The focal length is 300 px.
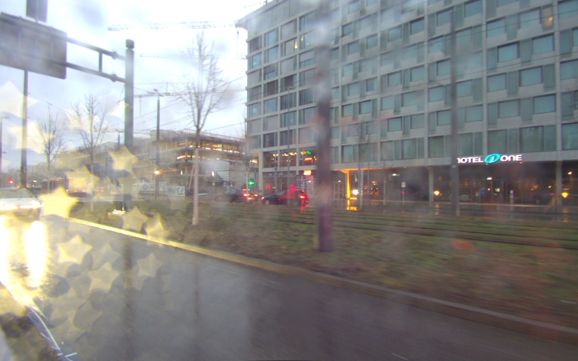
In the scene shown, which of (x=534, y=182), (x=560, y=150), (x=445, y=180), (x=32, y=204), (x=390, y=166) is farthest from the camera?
(x=445, y=180)

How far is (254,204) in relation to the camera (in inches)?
955

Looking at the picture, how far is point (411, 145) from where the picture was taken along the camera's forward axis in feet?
98.5

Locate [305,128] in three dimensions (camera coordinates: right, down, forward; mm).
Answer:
(3385, -8102, 49327)

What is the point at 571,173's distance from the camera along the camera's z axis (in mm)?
28354

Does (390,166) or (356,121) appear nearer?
(390,166)

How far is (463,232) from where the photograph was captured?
8504mm

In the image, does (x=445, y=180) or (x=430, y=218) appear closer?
(x=430, y=218)

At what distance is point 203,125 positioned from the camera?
9928 mm

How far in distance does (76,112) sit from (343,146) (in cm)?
3263

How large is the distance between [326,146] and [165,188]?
4038 centimetres

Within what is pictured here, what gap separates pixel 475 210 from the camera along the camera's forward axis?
26.7 metres

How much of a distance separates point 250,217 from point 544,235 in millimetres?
10092

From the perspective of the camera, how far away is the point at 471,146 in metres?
32.1

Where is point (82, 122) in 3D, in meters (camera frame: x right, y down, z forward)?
(-10.92, -3.01, 16.25)

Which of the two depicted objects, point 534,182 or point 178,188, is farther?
point 178,188

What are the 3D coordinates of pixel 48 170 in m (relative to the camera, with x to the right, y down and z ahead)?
(-17.87, -0.68, 22.70)

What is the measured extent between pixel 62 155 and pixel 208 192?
4954cm

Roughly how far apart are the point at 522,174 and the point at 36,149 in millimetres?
43826

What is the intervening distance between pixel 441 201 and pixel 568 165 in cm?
1163

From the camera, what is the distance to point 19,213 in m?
14.4

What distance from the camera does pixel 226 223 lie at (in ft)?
37.0

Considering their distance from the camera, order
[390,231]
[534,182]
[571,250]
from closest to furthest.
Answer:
[571,250] → [390,231] → [534,182]
